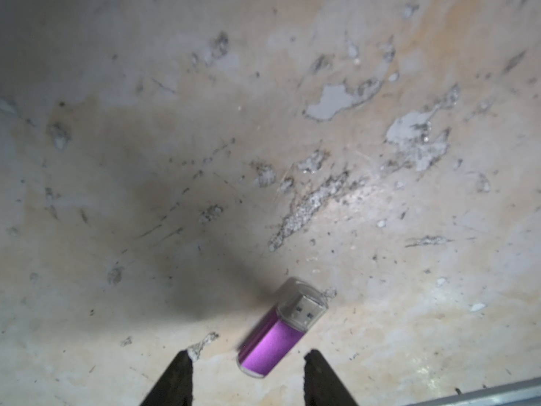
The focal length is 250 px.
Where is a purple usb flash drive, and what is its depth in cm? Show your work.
Position in the image: (289, 319)
Edges: (240, 368), (313, 287)
Span in the image = √((313 − 240)² + (368 − 287)²) = 109 px
Real span ≈ 5.0 cm
Depth = focal length × real span / span in the image = 250 × 5.0 / 109 = 11.5 cm
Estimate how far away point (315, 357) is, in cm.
9.7
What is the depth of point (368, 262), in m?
0.104
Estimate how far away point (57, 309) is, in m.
0.105
